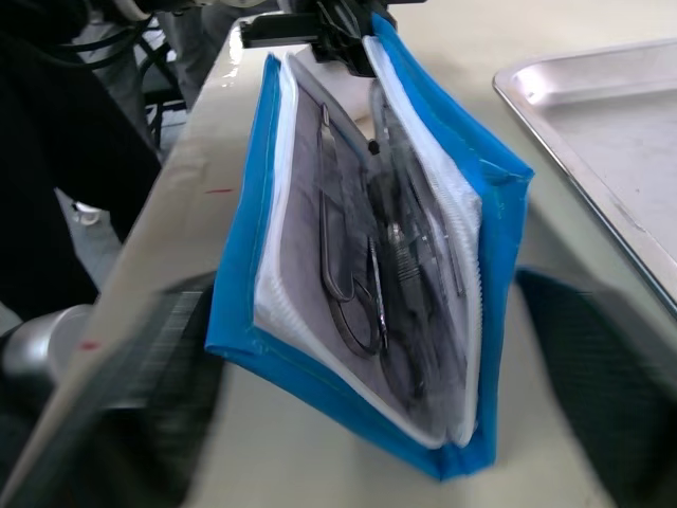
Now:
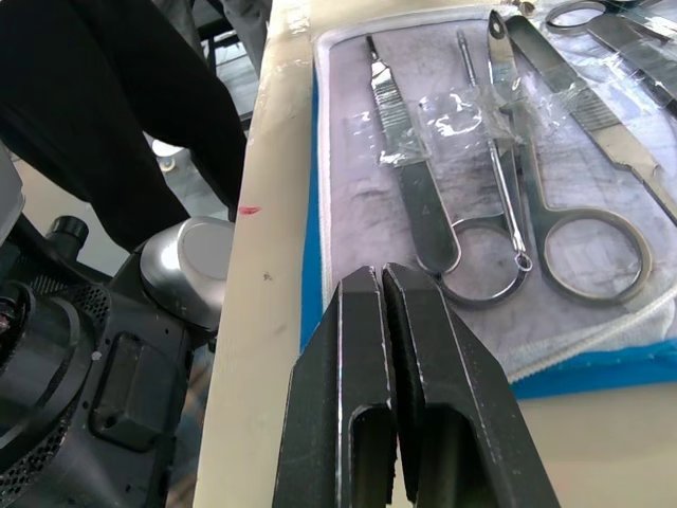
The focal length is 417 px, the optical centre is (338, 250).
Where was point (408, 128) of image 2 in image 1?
hidden
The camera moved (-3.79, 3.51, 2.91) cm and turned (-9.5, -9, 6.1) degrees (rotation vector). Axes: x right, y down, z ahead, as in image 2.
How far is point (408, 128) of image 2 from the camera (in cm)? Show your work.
In image 1: hidden, so can't triangulate
Depth by eye ≈ 13.5 cm
